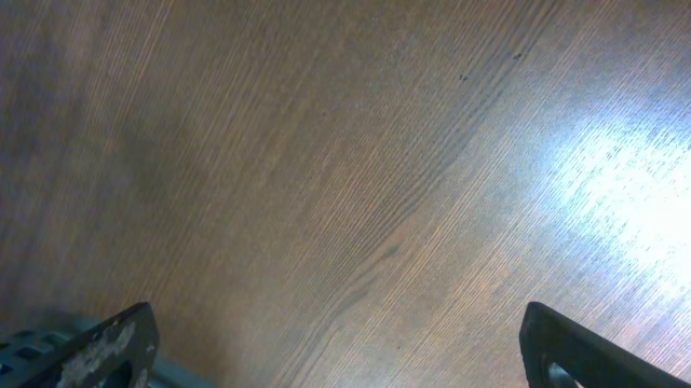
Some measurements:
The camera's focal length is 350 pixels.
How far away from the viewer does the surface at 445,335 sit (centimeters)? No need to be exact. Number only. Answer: 34
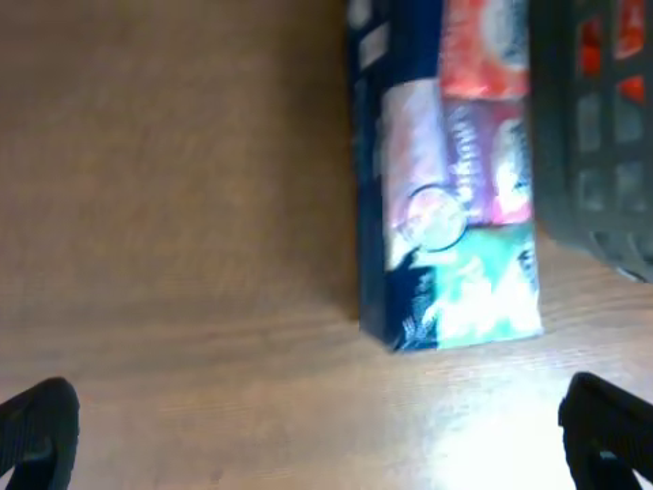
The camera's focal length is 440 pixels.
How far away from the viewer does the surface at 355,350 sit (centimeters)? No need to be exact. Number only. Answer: 23
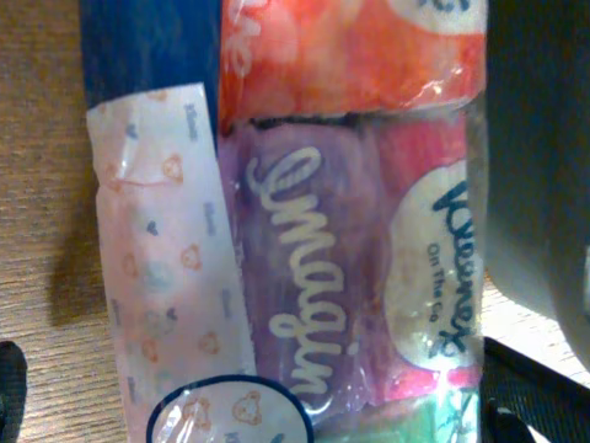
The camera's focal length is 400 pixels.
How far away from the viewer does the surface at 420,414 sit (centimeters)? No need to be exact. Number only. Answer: 7
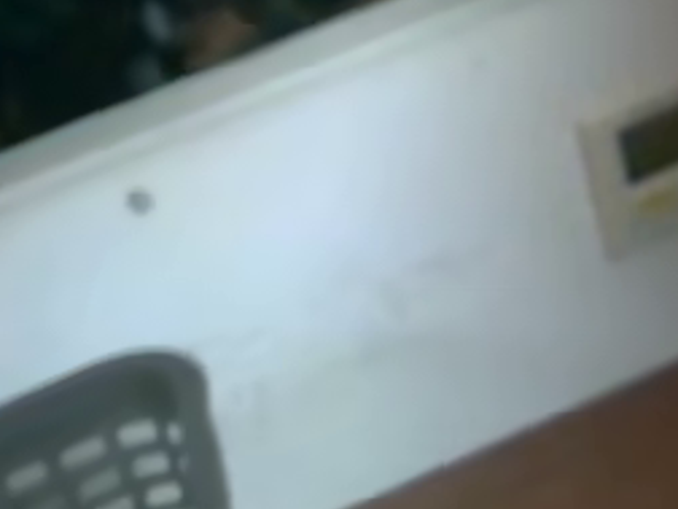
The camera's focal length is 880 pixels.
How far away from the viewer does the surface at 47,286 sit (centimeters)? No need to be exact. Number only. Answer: 65
